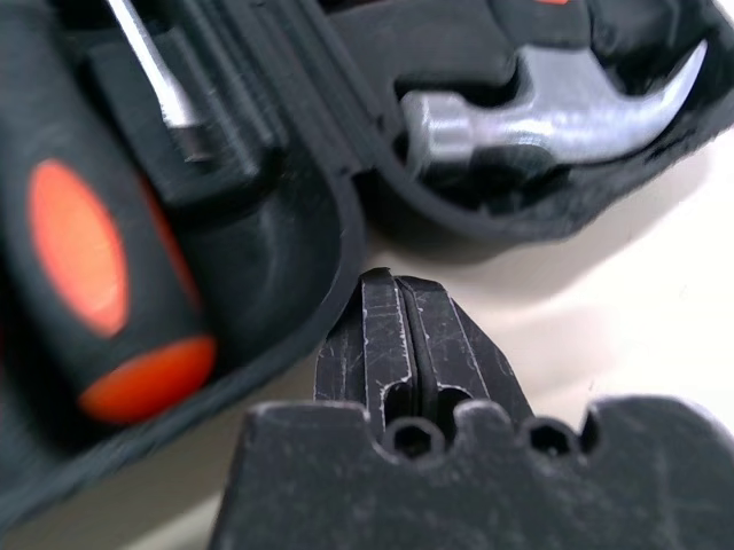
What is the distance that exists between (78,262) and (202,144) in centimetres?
3.8

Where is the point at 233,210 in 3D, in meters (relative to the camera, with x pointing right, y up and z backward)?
(-0.029, 0.014, -0.103)

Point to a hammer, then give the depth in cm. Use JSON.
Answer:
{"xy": [540, 115], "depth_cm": 11.4}

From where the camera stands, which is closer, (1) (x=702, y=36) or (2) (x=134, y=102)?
(2) (x=134, y=102)

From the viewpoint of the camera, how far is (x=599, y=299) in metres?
0.12

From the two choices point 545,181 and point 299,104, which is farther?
point 545,181

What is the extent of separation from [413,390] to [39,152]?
0.08 m

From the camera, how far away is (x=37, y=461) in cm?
6.4

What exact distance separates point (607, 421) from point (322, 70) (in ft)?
0.29

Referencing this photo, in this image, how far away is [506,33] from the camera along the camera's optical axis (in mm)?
125

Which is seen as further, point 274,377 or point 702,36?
point 702,36

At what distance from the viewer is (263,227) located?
104 millimetres

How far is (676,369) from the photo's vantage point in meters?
0.12

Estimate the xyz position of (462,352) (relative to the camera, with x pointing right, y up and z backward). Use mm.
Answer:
(15, -12, -68)

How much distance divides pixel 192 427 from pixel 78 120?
6.3 centimetres

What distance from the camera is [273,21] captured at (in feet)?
0.34

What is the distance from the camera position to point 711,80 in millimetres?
129

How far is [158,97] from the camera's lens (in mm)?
98
